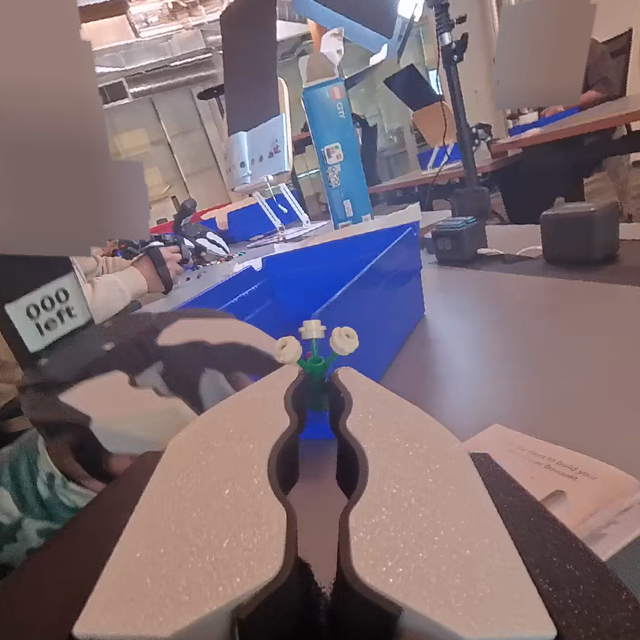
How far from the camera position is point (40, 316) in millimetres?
262

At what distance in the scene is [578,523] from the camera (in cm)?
22.0

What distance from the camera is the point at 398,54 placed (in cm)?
101.8

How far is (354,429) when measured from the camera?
0.099 m

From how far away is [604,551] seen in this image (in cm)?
12.3

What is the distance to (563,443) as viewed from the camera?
0.944 feet

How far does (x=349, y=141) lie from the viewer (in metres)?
0.928

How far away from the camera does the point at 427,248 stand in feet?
2.899

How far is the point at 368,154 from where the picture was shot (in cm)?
471.7
